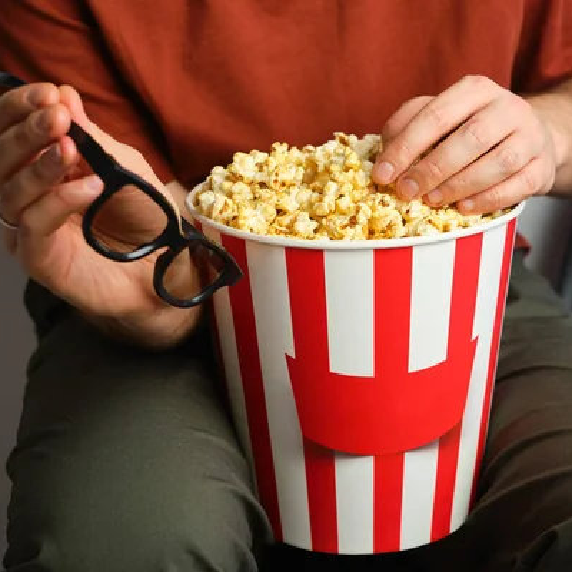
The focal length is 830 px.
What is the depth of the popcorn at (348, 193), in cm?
66.0
